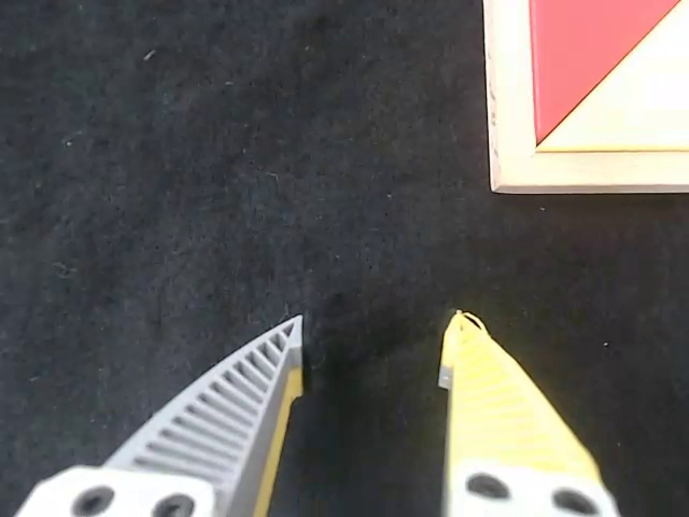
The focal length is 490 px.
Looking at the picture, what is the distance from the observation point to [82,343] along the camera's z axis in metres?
0.137

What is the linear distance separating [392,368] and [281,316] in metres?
0.034

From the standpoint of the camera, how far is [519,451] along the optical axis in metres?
0.083

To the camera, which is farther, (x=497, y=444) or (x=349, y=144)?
(x=349, y=144)

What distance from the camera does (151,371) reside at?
0.136 m

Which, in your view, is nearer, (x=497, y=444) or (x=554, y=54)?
(x=497, y=444)

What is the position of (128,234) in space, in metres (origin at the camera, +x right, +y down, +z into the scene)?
(-0.058, -0.005, 0.140)

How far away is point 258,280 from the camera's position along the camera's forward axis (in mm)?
139

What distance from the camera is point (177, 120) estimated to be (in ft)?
0.470

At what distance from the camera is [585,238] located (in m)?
0.142

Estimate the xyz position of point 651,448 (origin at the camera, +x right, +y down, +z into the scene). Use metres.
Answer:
(0.089, 0.055, 0.137)

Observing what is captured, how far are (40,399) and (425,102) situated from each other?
0.451 feet

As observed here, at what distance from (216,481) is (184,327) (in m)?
0.067

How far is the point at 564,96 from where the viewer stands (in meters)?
0.142

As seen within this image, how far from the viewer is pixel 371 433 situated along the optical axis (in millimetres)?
136

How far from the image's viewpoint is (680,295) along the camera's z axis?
0.141 metres

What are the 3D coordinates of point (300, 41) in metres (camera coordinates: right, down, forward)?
(-0.010, -0.063, 0.146)

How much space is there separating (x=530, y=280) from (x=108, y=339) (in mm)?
120

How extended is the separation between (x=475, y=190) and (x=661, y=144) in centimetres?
5.5

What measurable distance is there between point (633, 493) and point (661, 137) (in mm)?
101
